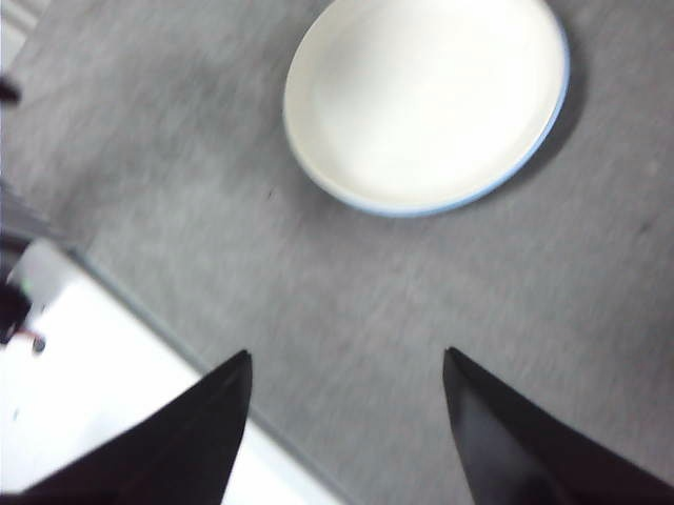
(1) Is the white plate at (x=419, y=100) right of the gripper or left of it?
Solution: right
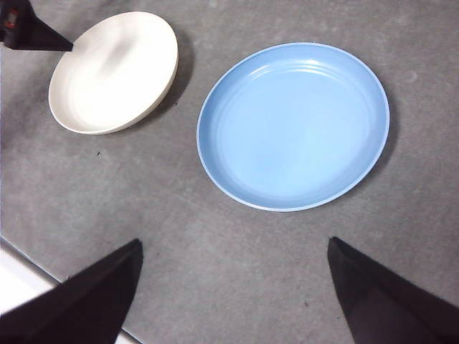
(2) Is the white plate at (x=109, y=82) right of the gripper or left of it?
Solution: left
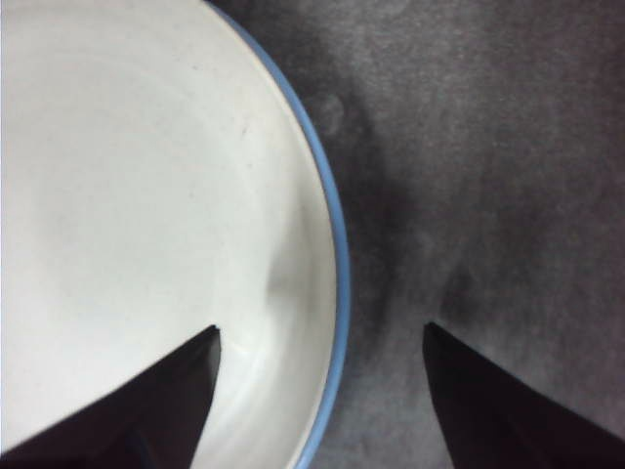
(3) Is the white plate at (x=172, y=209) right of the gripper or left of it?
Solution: left
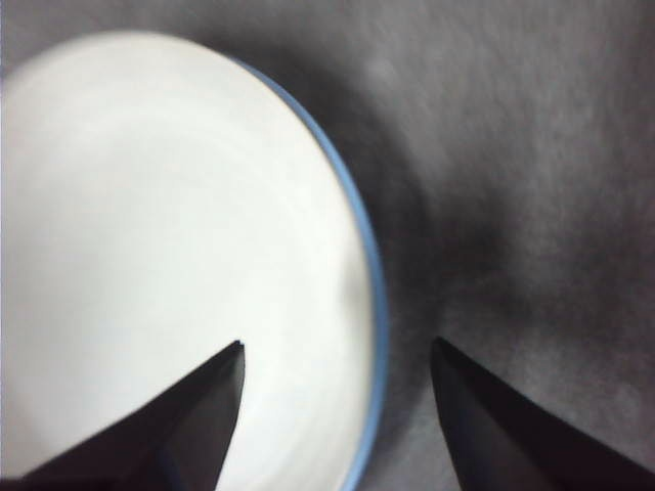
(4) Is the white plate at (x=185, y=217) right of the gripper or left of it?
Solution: left
